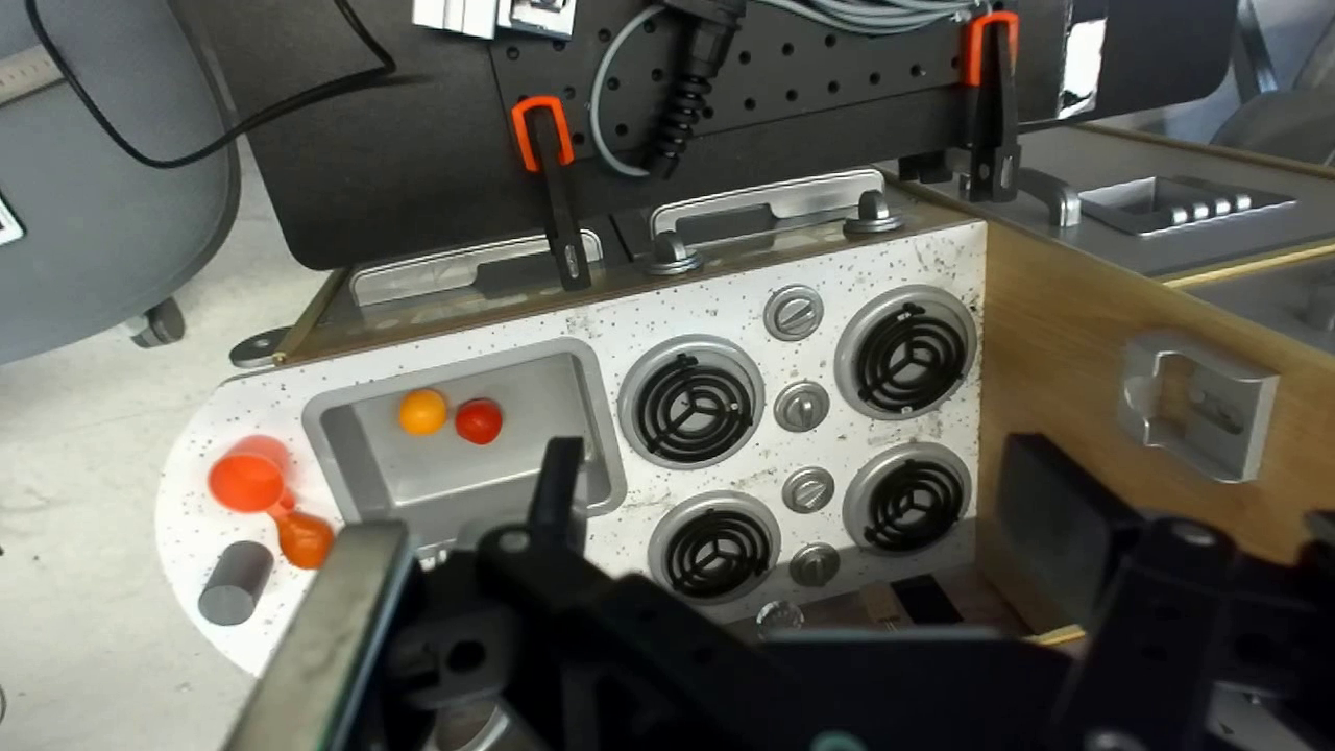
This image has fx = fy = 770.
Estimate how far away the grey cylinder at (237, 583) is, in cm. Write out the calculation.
Actual size ≈ 4.9 cm
Opposite edges: (213, 571), (260, 595)
Size in the image = √((260 − 213)² + (595 − 571)²) = 53 px
Depth = focal length × actual size ÷ size in the image = 770 × 4.9 ÷ 53 = 71.2 cm
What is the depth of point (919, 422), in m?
0.723
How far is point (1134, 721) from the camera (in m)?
0.071
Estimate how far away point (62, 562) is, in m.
1.268
